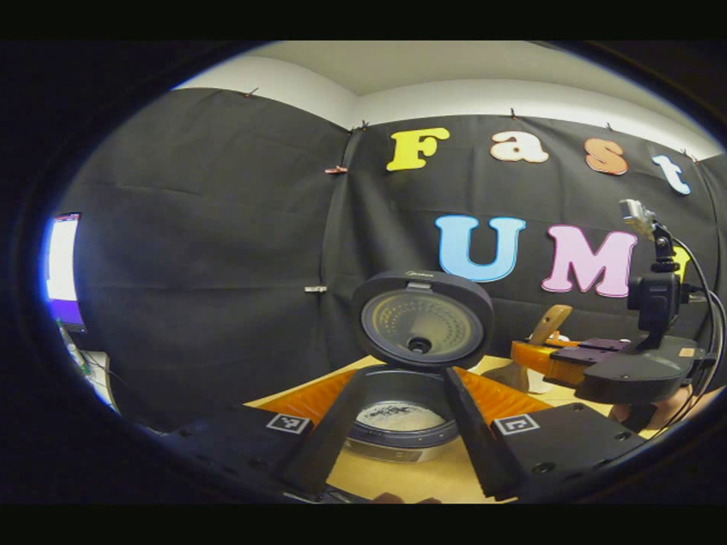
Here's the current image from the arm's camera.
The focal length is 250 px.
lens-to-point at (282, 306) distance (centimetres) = 108.8
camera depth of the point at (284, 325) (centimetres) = 110.3
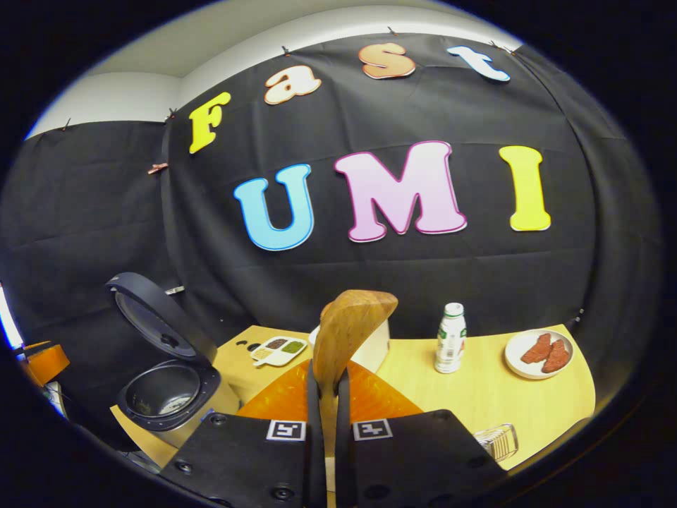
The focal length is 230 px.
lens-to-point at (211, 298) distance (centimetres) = 86.4
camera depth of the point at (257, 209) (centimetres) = 78.7
